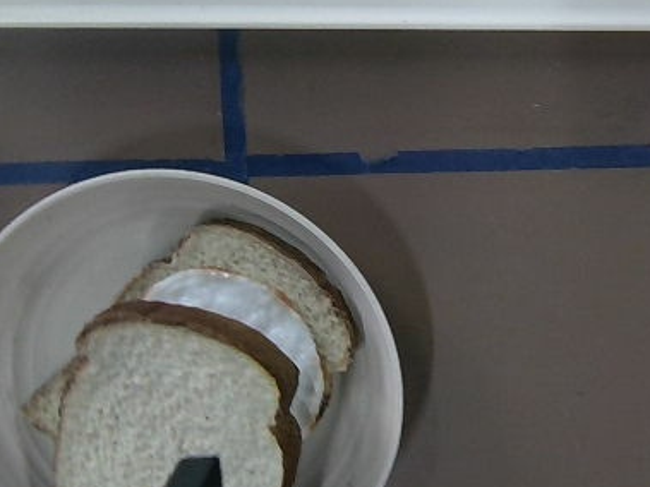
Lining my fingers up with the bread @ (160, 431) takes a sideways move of 11.0 cm to the left.
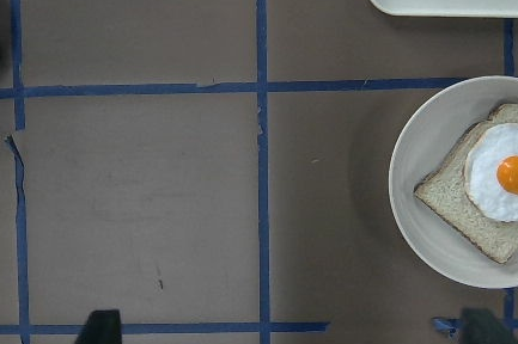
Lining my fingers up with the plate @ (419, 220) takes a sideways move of 15.4 cm to the right.
